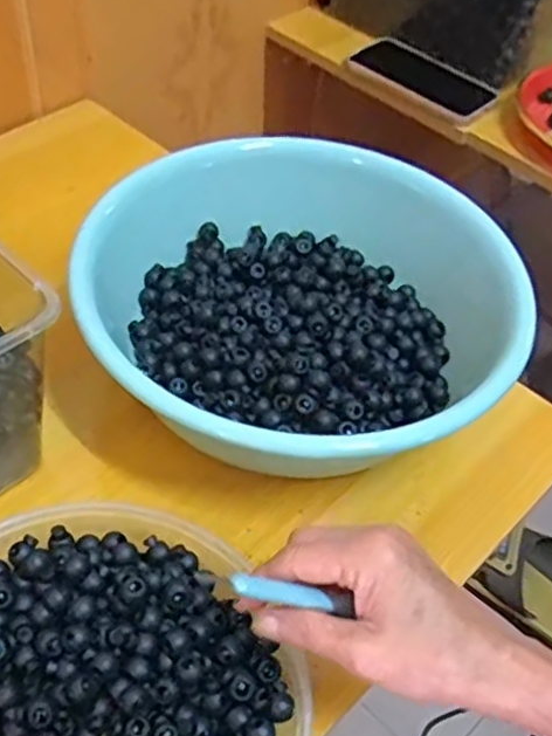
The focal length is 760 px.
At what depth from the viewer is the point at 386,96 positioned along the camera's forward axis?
0.87 m

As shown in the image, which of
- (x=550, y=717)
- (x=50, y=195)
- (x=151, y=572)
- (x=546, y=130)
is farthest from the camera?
(x=546, y=130)

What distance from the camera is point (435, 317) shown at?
589 mm

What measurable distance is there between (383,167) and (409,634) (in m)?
0.38

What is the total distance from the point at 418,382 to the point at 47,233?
401mm

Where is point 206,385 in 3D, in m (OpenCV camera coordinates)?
(-0.048, 0.013, 0.524)

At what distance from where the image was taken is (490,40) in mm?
840

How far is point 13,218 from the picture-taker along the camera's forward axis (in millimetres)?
725

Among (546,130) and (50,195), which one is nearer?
(50,195)

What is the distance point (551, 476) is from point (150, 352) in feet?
1.07

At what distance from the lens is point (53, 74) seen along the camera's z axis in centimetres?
76.6

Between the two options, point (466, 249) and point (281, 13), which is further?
point (281, 13)

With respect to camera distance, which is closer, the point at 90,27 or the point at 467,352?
the point at 467,352

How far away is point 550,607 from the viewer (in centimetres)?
98.1

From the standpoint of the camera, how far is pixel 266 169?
606 millimetres

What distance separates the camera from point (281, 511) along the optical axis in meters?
0.50

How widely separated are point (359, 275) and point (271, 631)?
0.33 m

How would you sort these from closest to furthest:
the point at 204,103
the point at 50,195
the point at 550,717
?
the point at 550,717 < the point at 50,195 < the point at 204,103

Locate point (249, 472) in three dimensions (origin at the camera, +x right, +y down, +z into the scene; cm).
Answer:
(-1.8, 6.9, 50.1)

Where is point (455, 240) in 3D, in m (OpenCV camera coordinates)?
(0.132, -0.093, 0.579)

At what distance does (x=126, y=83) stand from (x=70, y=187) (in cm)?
17.7

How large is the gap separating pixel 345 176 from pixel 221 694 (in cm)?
39.4

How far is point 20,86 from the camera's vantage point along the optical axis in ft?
2.44
